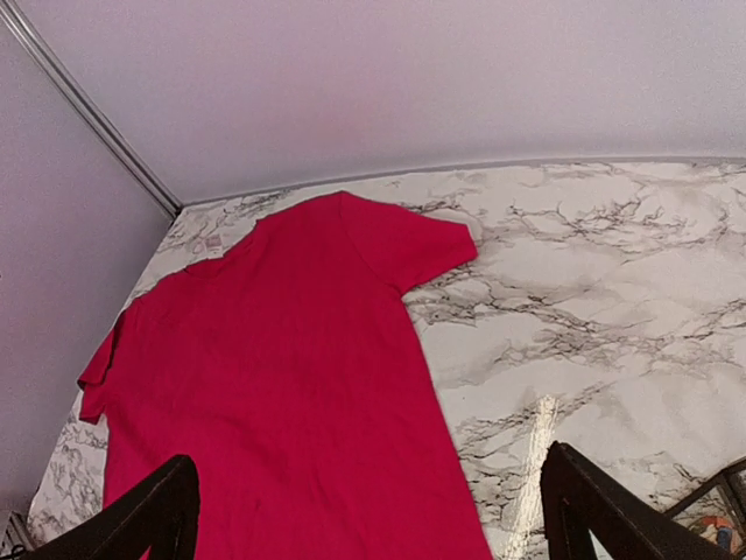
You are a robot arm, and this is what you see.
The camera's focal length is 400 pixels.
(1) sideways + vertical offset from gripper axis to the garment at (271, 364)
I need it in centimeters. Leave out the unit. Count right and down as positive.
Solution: (-10.0, 18.3)
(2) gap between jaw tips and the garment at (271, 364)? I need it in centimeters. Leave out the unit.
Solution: 34.8
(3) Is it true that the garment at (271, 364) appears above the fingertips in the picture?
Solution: yes
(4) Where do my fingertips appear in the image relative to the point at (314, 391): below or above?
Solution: below
